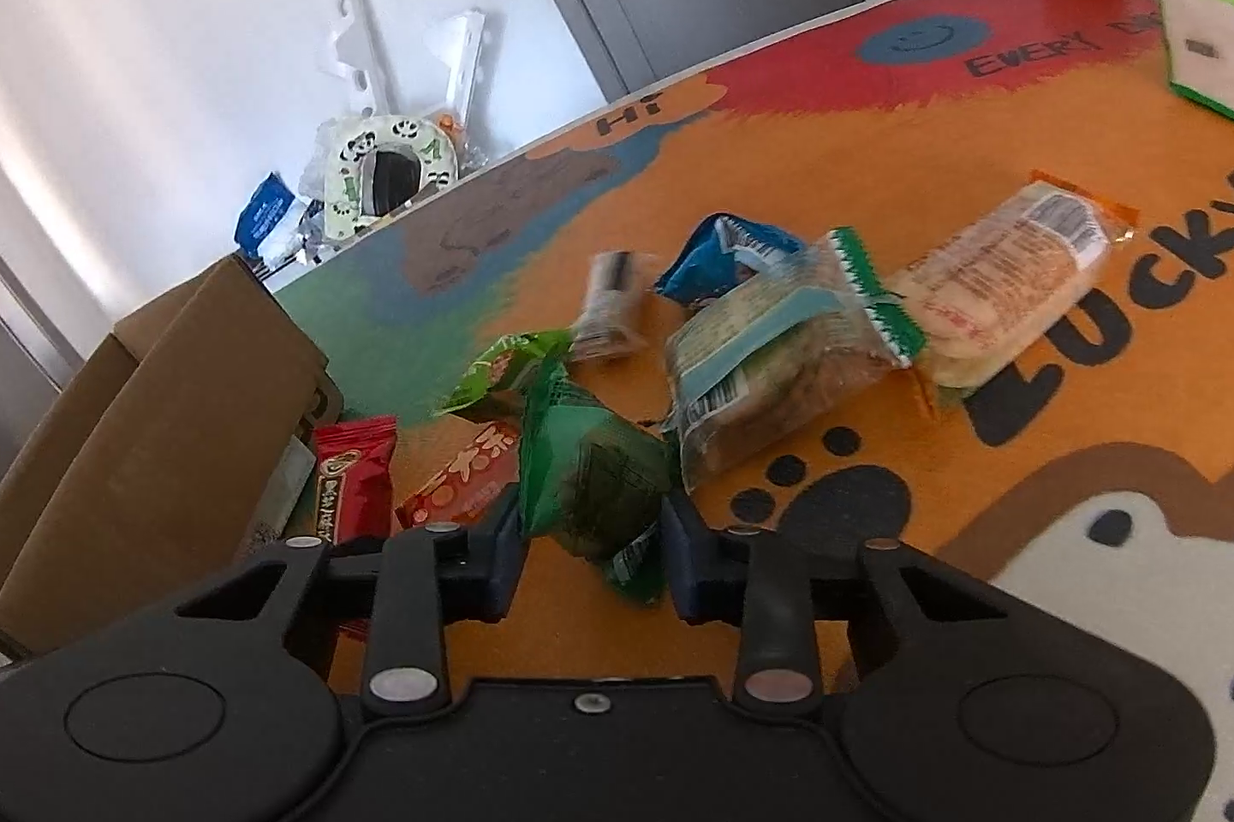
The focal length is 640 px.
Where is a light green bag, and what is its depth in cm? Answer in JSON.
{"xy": [503, 371], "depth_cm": 22.9}
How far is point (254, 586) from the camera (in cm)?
7.7
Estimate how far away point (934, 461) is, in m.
0.15
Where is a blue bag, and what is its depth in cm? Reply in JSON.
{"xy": [725, 259], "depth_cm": 22.1}
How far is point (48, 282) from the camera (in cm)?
199.9
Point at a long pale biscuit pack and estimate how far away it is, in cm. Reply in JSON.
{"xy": [1012, 285], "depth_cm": 15.3}
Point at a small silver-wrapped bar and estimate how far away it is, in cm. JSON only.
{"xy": [610, 306], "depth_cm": 24.1}
